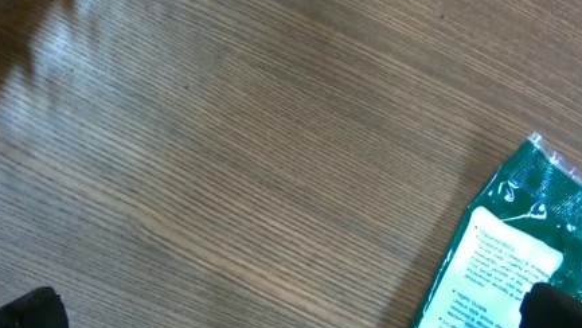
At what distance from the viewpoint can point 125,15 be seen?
0.210m

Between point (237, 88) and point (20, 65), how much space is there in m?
0.101

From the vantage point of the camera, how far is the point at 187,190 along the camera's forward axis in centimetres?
21.1

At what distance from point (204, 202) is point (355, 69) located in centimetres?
10.2

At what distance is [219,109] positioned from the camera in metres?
0.214

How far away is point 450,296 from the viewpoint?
0.220 metres

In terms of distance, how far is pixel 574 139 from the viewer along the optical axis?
24.1cm

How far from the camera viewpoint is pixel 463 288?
0.220 meters

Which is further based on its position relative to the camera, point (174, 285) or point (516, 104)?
point (516, 104)

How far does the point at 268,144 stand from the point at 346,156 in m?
0.040

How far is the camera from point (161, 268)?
0.680 feet

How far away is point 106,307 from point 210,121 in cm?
9.9

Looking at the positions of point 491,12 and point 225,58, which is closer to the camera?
point 225,58

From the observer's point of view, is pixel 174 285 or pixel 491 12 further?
pixel 491 12

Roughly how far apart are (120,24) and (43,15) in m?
0.035

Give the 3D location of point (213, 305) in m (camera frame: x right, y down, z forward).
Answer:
(-0.037, 0.068, 0.210)

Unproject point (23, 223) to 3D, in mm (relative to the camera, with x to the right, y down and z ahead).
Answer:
(-122, 27, 200)

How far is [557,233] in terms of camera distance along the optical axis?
22.8cm

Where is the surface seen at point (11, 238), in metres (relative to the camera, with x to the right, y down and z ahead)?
(-0.127, 0.034, 0.199)

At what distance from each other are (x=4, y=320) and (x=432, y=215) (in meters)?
0.195

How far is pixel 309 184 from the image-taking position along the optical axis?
0.219 meters
